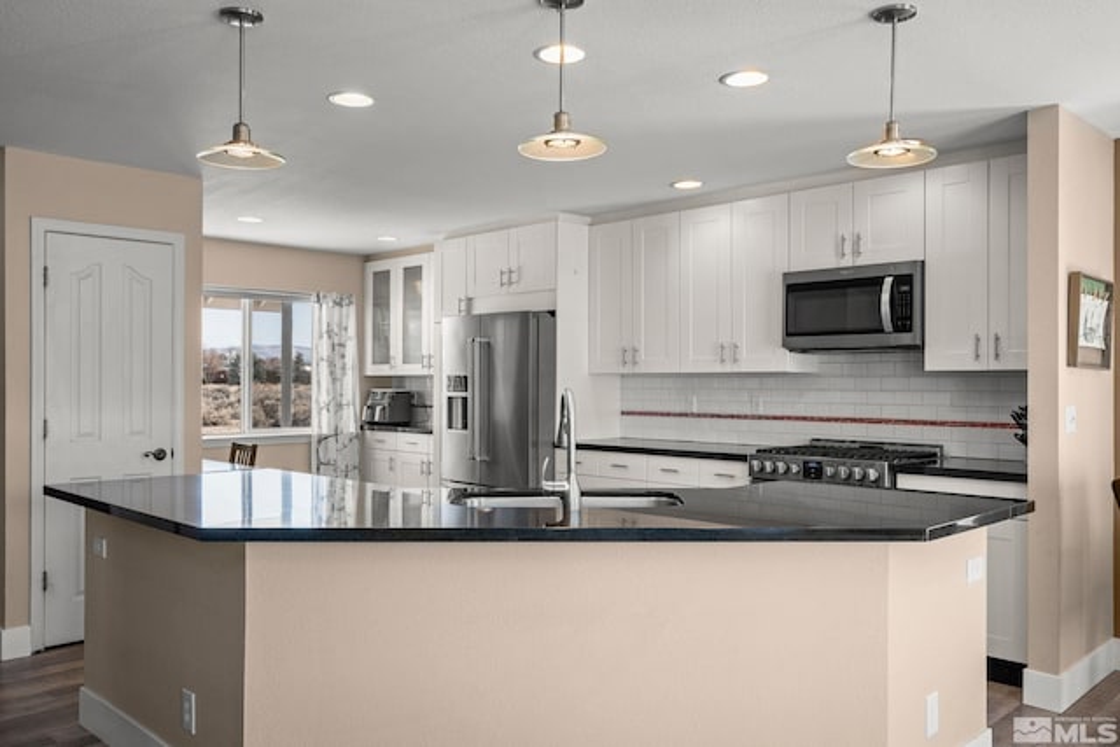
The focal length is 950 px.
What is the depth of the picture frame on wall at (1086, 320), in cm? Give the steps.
Opposite edges: (1091, 275), (1088, 368)
Physical size ≈ 38.4 cm
Apparent size = √((1091 - 1088)² + (368 - 275)²) = 93 px
Distance from the camera = focal length · physical size / apparent size = 950 · 38.4 / 93 = 392.3 cm
